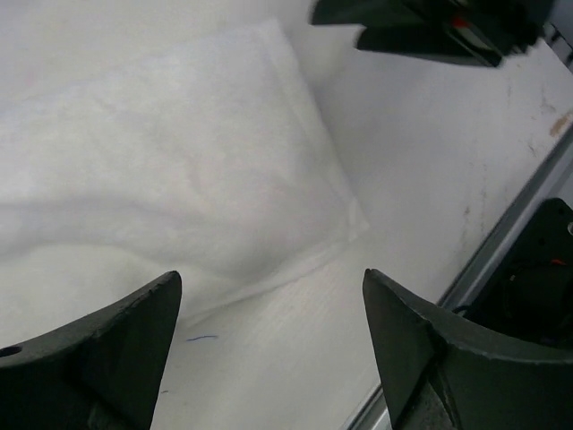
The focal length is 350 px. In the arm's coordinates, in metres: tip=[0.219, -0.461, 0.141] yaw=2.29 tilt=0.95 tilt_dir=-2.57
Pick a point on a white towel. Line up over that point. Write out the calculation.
White towel: pixel (188, 161)
Spot straight below the gripper: (247, 264)
Gap right in the image ≈ -0.046 m
Gap up in the image ≈ 0.078 m
Image right, in the arm's axes = (cos(yaw), sin(yaw)) = (cos(2.29), sin(2.29)) = (-0.659, 0.752)
Image up, in the arm's axes = (-sin(yaw), cos(yaw)) = (-0.752, -0.659)
Move = gap right · image right + gap up · image up = -0.046 · (-0.659, 0.752) + 0.078 · (-0.752, -0.659) = (-0.028, -0.086) m
New position = tip + move = (0.219, -0.461) + (-0.028, -0.086) = (0.191, -0.547) m
Distance to move = √((-0.028)² + (-0.086)²) = 0.090 m
Lined up to begin with (within 0.02 m)? 0.090 ≥ 0.02, so no
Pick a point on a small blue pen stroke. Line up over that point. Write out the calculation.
Small blue pen stroke: pixel (208, 336)
Spot straight below the gripper: (247, 264)
Gap right in the image ≈ -0.028 m
Gap up in the image ≈ -0.054 m
Image right, in the arm's axes = (cos(yaw), sin(yaw)) = (cos(2.29), sin(2.29)) = (-0.659, 0.752)
Image up, in the arm's axes = (-sin(yaw), cos(yaw)) = (-0.752, -0.659)
Move = gap right · image right + gap up · image up = -0.028 · (-0.659, 0.752) + (-0.054) · (-0.752, -0.659) = (0.059, 0.015) m
New position = tip + move = (0.219, -0.461) + (0.059, 0.015) = (0.278, -0.446) m
Distance to move = √(0.059² + 0.015²) = 0.061 m
Lined up to begin with (within 0.02 m)? 0.061 ≥ 0.02, so no
